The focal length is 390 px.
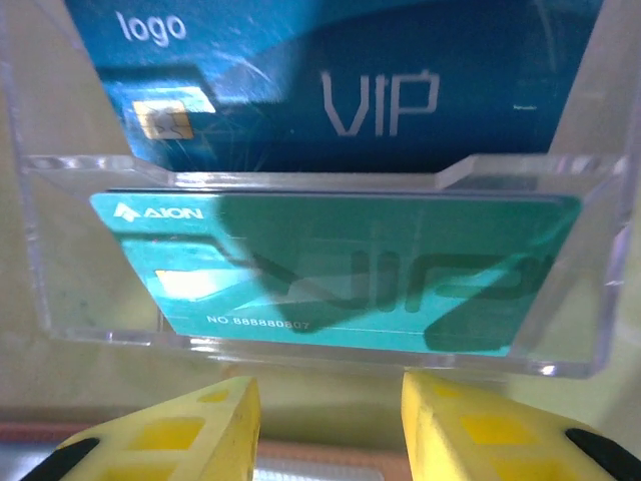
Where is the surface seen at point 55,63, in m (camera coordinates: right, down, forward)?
(-0.088, -0.058, 0.126)

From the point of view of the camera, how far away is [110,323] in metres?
0.125

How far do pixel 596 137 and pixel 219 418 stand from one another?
4.31 inches

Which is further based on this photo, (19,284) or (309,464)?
(19,284)

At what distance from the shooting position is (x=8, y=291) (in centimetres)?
13.1

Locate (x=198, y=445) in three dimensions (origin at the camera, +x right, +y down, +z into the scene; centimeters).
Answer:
(-2.0, 3.3, 6.2)

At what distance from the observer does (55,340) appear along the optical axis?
0.421 ft

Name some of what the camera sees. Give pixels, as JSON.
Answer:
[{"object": "clear tray", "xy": [321, 180]}]

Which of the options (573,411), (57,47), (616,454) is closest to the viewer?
(616,454)

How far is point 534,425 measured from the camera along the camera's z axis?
2.57 inches

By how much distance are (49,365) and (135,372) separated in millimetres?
32

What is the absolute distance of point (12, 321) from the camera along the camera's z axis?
13.0 cm

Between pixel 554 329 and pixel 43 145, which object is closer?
pixel 554 329

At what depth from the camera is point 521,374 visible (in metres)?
0.107

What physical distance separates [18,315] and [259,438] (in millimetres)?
91

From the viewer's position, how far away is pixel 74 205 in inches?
4.97

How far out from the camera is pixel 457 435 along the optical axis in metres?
0.063

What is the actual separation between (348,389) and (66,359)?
0.306ft
